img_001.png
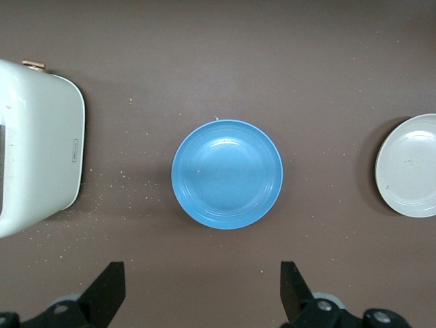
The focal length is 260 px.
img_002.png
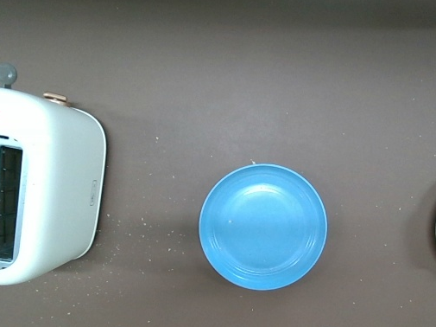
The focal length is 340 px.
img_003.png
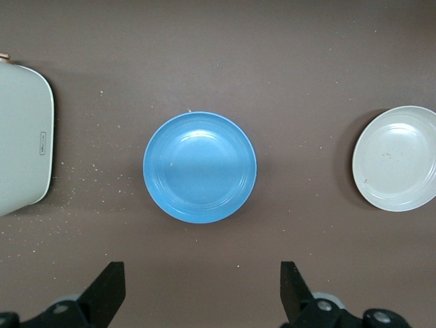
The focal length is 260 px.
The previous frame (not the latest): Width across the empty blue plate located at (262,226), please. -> approx. 19.9 cm
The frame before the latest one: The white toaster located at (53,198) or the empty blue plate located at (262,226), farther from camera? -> the empty blue plate
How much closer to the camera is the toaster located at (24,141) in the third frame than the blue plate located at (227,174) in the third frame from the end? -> 11.3 cm
